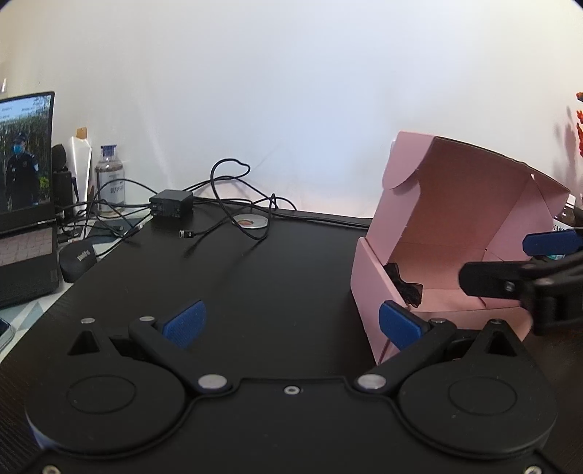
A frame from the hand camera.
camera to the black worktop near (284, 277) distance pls 29.0 centimetres or so.
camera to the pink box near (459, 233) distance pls 25.1 centimetres or so.
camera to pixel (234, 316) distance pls 22.0 centimetres or so.
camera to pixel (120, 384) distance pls 4.9 centimetres or so.
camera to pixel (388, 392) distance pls 5.6 centimetres or so.
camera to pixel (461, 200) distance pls 22.1 centimetres or so.
